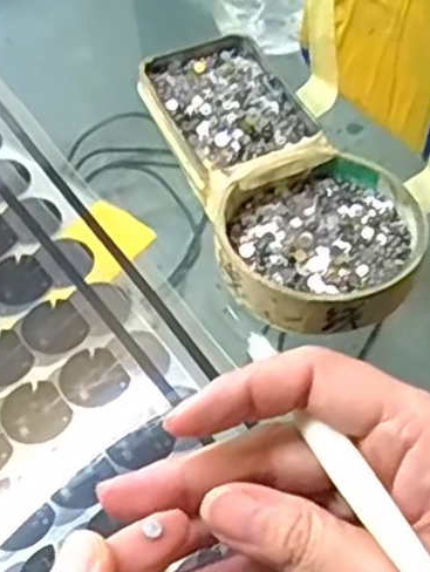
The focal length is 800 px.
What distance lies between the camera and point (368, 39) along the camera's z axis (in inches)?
14.23

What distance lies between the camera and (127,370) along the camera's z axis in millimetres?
298

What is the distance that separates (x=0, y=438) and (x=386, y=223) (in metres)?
0.177

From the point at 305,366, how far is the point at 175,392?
0.085m

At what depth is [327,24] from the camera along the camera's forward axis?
0.380 m

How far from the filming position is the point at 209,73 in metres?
0.398

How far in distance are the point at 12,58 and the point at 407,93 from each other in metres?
0.438

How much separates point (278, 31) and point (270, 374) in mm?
266

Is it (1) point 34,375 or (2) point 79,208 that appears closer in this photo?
(1) point 34,375

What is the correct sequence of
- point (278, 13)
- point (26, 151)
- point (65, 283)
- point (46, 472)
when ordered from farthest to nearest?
point (278, 13) > point (26, 151) > point (65, 283) > point (46, 472)

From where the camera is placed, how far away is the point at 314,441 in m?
0.219

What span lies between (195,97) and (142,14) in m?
0.569

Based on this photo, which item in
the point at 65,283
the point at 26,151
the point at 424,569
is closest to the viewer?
the point at 424,569

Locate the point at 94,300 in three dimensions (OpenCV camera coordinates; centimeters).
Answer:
(-4.8, 0.6, 32.0)

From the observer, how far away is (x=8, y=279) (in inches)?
12.95

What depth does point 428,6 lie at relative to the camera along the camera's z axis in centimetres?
32.6

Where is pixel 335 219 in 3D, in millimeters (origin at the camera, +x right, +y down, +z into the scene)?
(51, -27, 336)

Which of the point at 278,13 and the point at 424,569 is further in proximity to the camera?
the point at 278,13

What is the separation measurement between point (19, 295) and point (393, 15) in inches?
7.68

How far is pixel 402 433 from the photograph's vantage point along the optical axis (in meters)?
0.207

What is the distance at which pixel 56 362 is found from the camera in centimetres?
30.2

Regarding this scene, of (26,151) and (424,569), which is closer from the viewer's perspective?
(424,569)

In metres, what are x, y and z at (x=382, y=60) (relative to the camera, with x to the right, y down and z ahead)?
(0.074, -0.099, 0.360)
